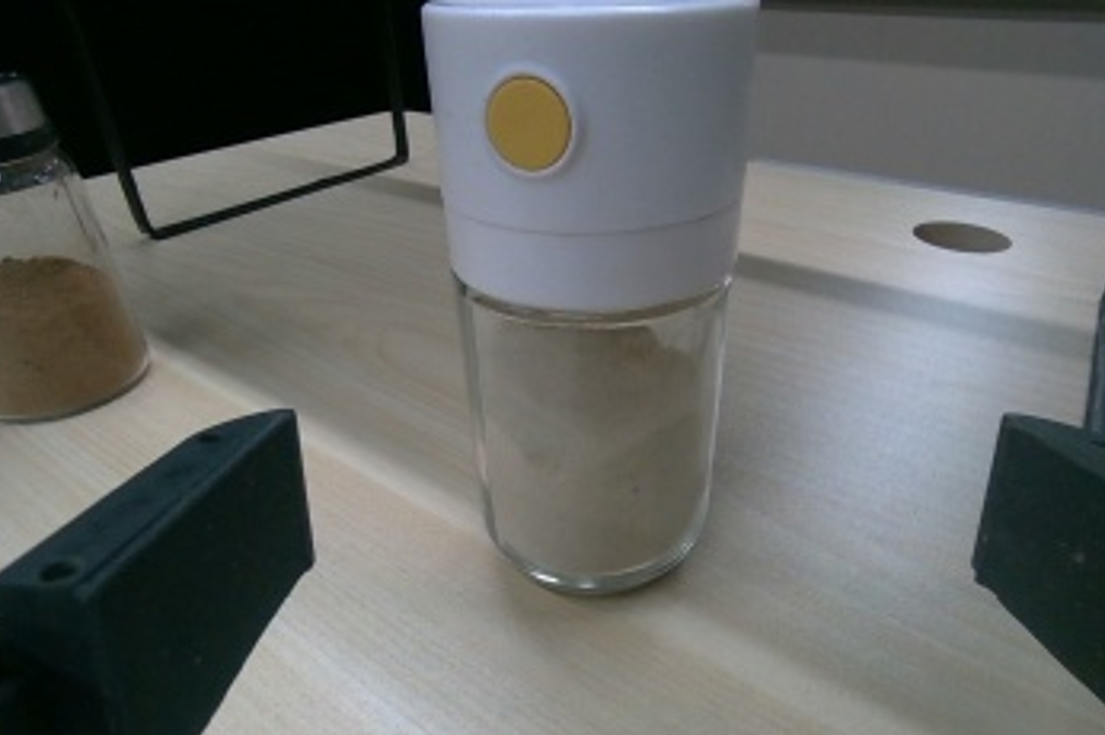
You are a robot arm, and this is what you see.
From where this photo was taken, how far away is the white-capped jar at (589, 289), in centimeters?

~13.6 cm.

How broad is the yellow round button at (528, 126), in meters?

~0.015 m.

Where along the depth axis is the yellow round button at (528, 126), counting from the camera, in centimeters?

~12.1 cm.

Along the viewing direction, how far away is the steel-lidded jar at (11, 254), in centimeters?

~23.4 cm.

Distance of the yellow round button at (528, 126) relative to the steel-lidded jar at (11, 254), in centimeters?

~21.6 cm.

